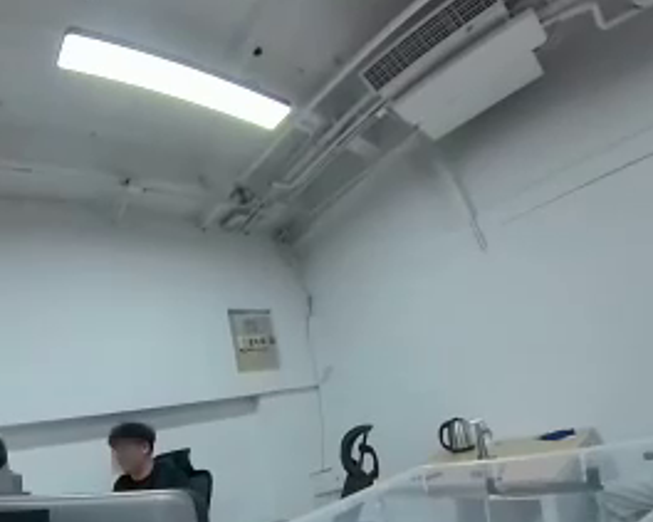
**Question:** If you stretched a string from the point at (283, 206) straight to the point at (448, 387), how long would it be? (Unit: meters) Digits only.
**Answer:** 2.21

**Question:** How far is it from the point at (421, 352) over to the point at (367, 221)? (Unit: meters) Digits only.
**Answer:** 1.28

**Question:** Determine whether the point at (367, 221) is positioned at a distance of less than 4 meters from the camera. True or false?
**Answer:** true

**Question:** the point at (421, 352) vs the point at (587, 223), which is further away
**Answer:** point at (421, 352)

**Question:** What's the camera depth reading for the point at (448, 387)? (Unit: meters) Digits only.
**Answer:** 2.63

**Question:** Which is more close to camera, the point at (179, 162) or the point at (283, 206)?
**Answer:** point at (179, 162)

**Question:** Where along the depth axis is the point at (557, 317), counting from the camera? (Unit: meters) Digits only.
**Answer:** 2.20

